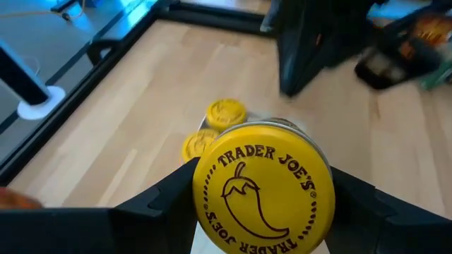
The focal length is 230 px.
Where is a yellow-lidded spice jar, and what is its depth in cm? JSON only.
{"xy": [261, 186], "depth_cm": 7.4}
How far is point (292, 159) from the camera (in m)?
0.072
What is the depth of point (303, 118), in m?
0.408
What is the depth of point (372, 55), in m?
0.196
